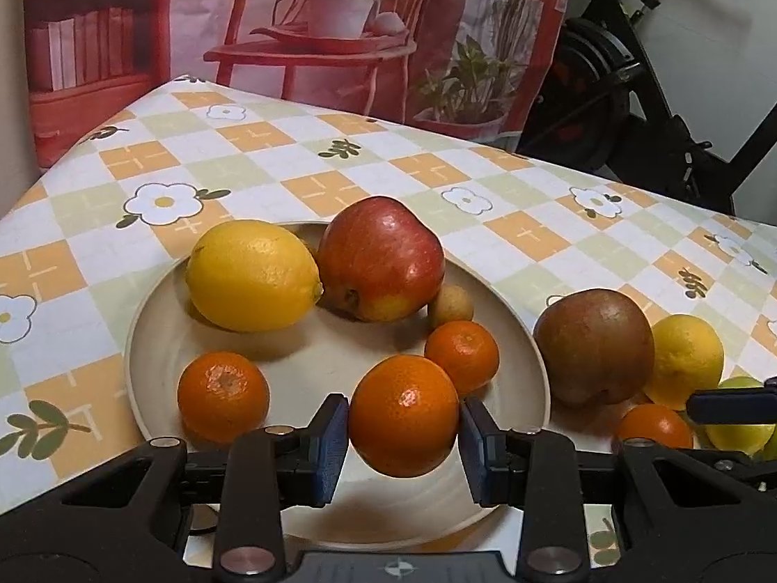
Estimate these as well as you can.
Measuring horizontal pixel position from the image's left edge, is the brownish apple near 594,343 farther from that edge than the red apple near 381,256?
A: yes B: no
A: yes
Which side of the lemon near 253,274 is the inner side, facing the red apple near 381,256, in the image, right or left?
A: right B: left
A: right
After spinning the image half a turn, is the brownish apple near 594,343 on the right-hand side?
A: no B: yes
A: no
If I exchange the positions of the small mandarin near 461,347 and the lemon near 253,274, which way does the small mandarin near 461,347 travel in this photo, right or left?
A: left B: right
A: left
